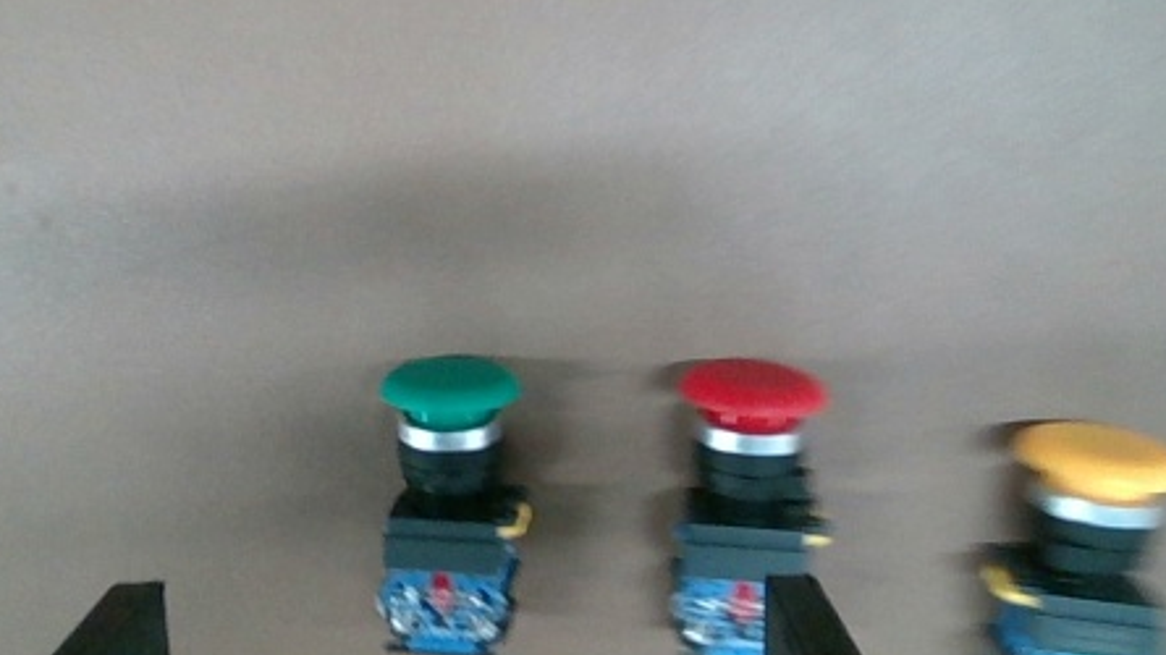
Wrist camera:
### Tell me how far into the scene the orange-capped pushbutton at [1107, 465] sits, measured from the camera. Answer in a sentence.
In camera coordinates, the orange-capped pushbutton at [1107, 465] has a depth of 25.1 centimetres.

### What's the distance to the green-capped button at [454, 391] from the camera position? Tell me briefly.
The green-capped button at [454, 391] sits 26.8 centimetres from the camera.

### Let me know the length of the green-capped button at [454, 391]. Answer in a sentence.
At full length, the green-capped button at [454, 391] measures close to 3.6 centimetres.

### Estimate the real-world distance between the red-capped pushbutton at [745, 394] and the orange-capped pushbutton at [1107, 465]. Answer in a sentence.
As the crow flies, the red-capped pushbutton at [745, 394] to the orange-capped pushbutton at [1107, 465] is 9.1 centimetres.

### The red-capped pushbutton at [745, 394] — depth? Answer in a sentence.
The estimated depth of the red-capped pushbutton at [745, 394] from the camera is 25.8 centimetres.

